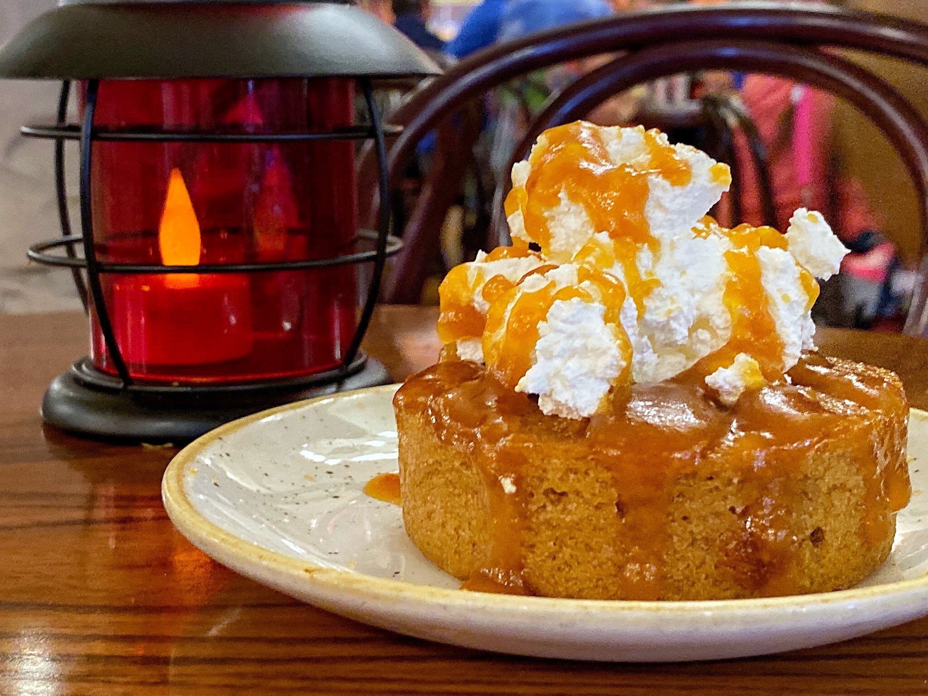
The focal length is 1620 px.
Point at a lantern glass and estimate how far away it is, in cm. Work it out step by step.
Position in the image: (224, 228)
Opposite edges: (224, 81), (224, 381)
Size in the image = 381 − 81 = 300 px
Real size ≈ 8.7 cm
Depth = focal length × real size ÷ size in the image = 1620 × 8.7 ÷ 300 = 47.0 cm
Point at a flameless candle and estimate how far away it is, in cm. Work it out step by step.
Position in the image: (181, 300)
Opposite edges: (172, 170), (186, 363)
Size in the image = √((186 − 172)² + (363 − 170)²) = 194 px
Real size ≈ 5.6 cm
Depth = focal length × real size ÷ size in the image = 1620 × 5.6 ÷ 194 = 46.8 cm
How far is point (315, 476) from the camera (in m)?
0.415
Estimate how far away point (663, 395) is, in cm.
35.1
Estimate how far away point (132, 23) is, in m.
0.431
